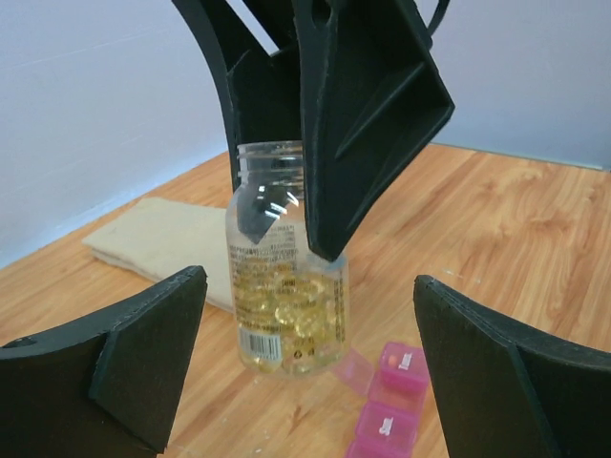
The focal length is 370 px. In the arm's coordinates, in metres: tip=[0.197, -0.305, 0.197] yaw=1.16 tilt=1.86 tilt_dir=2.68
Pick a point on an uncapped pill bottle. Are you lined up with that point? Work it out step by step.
Uncapped pill bottle: pixel (286, 315)
Spot straight below the gripper: (309, 278)
Error right in the picture ≈ -0.009 m
Error up in the picture ≈ -0.015 m
Picture right, in the arm's axes = (cos(yaw), sin(yaw)) = (cos(1.16), sin(1.16)) = (0.399, 0.917)
Picture up, in the arm's axes = (-sin(yaw), cos(yaw)) = (-0.917, 0.399)
Move = error right · picture right + error up · picture up = -0.009 · (0.399, 0.917) + (-0.015) · (-0.917, 0.399) = (0.010, -0.014) m
Goal = tip + move = (0.197, -0.305) + (0.010, -0.014) = (0.207, -0.319) m
Distance to move = √(0.010² + (-0.014)²) = 0.017 m
Lined up (within 0.02 m)? 0.017 < 0.02, so yes
